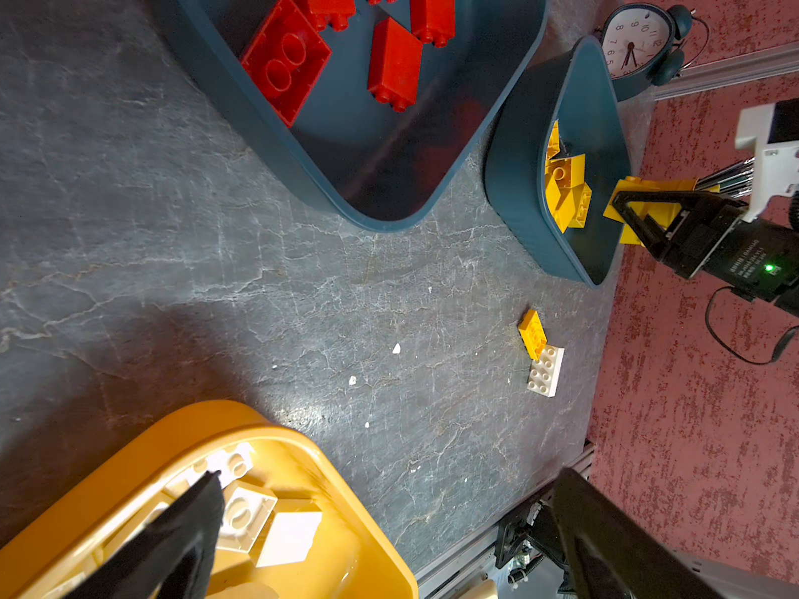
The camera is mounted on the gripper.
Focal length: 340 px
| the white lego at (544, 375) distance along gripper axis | 29.8 cm. |
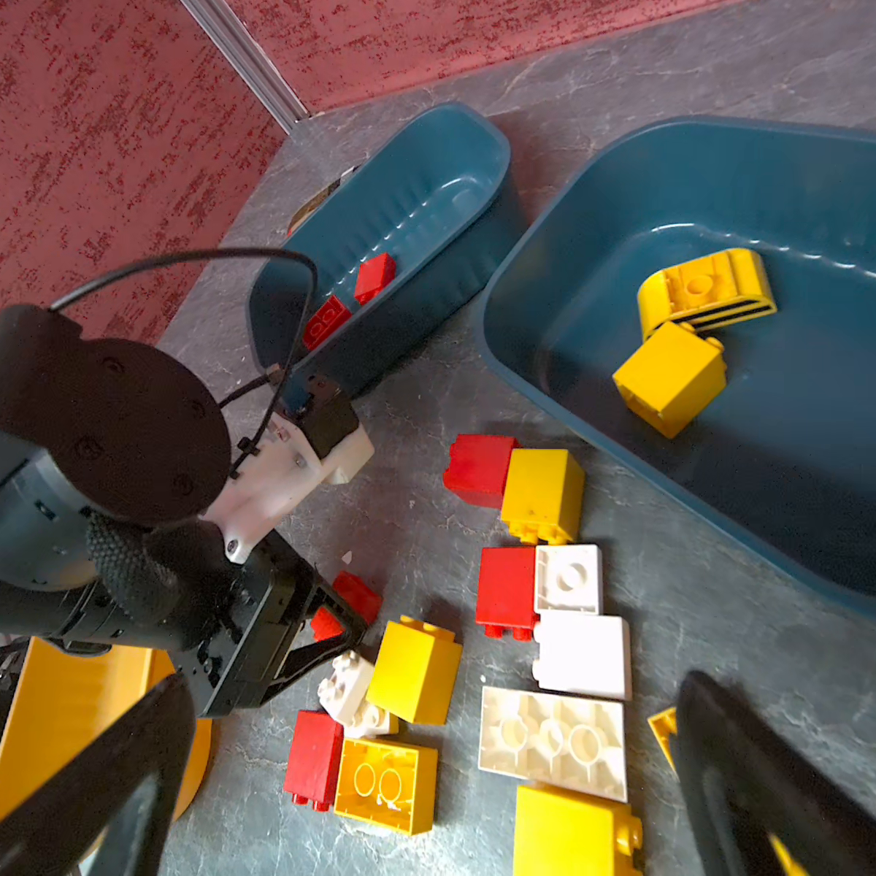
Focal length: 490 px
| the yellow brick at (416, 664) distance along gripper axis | 11.0 cm. |
